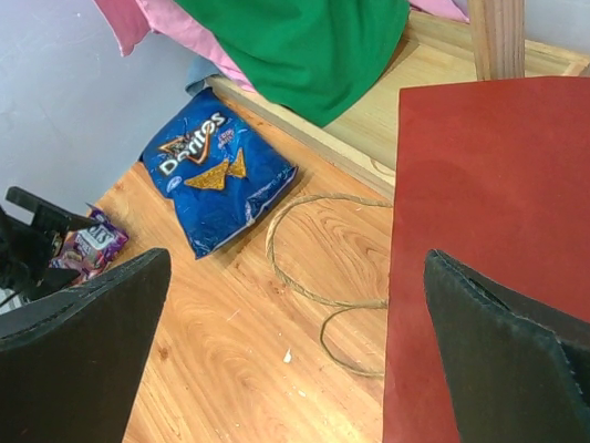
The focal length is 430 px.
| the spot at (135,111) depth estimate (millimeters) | 785 |
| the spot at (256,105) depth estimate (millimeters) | 638 |
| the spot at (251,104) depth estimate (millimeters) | 649 |
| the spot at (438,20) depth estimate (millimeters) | 551 |
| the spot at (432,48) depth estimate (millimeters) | 591 |
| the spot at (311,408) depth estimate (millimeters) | 442 |
